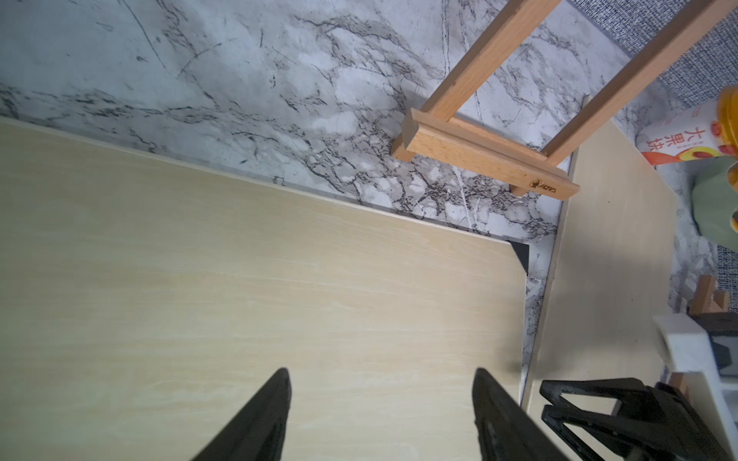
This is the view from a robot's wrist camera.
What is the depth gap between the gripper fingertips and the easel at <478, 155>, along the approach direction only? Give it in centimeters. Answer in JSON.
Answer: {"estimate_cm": 14.6}
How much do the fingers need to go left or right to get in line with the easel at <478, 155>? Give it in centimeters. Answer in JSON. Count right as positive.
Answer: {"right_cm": 8.1}
